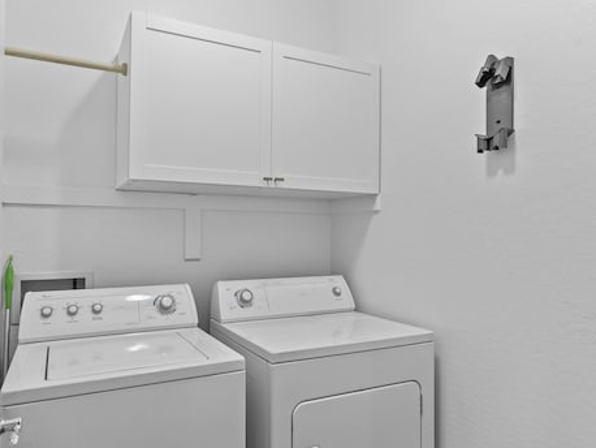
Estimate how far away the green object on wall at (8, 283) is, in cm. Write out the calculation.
Endpoints: (9, 255), (7, 311)
Actual size ≈ 21.8 cm
Apparent size = √((9 − 7)² + (311 − 255)²) = 56 px
Focal length ≈ 390 px
Depth = focal length × actual size / apparent size = 390 × 21.8 / 56 = 151.8 cm
